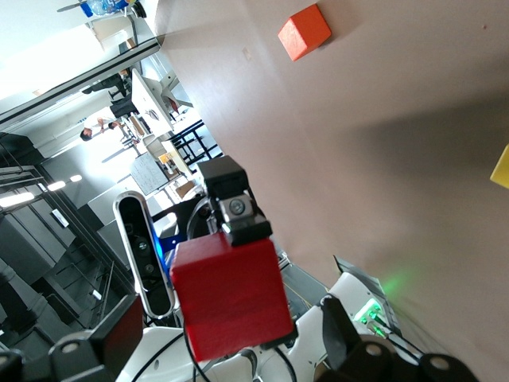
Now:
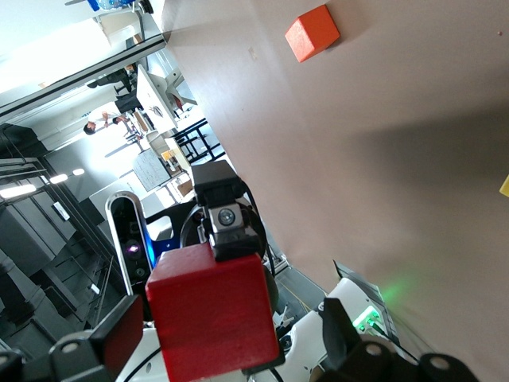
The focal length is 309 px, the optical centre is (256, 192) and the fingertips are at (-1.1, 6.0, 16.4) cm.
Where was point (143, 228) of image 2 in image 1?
[150, 226]
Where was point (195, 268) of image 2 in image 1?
[213, 253]
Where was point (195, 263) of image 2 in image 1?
[212, 249]
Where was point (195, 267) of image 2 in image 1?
[213, 252]
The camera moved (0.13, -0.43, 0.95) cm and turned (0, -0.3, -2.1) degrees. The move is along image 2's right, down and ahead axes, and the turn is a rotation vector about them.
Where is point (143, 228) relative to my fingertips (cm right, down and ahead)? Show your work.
Same point in image 1: (150, 226)
Lens distortion: small
Without the rotation = (150, 226) rotated by (0, 0.3, 2.1) degrees = (151, 222)
Parallax in x = 151 - 143 = 8 px, too small to triangulate
Depth ≈ 23.3 cm
Right of the camera = (x - centre x) * depth / focal length = (143 - 256) * 23.3 / 309 = -8.5 cm
Down from the camera = (y - centre y) * depth / focal length = (228 - 192) * 23.3 / 309 = 2.7 cm
From the fingertips = (right, down, depth) - fingertips = (-8.5, 2.7, 23.3) - (-1.1, 6.0, 16.4) = (-7.4, -3.3, 6.9) cm
Between the fingers? no
